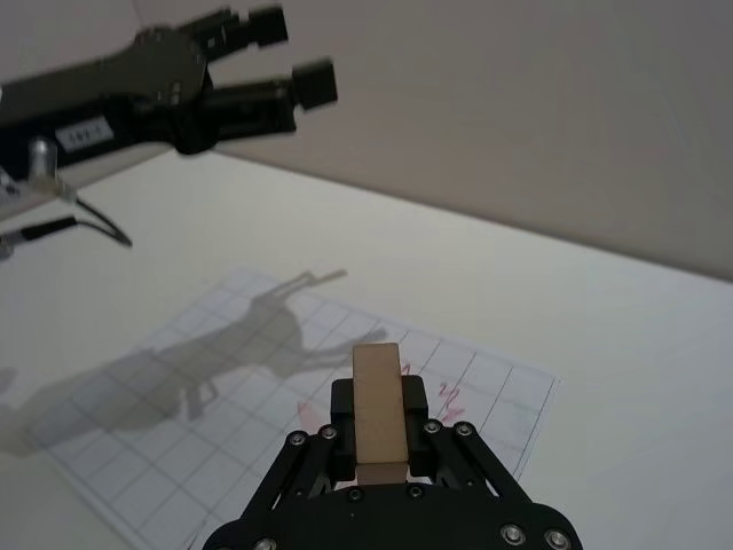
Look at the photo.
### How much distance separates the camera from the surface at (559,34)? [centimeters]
33.5 cm

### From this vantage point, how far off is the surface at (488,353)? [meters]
0.317 m

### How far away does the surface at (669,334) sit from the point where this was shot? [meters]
0.321 m

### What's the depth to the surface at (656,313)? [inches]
13.2 in

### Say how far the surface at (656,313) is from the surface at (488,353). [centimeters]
13.6 cm

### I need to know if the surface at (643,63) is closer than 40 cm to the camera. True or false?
true

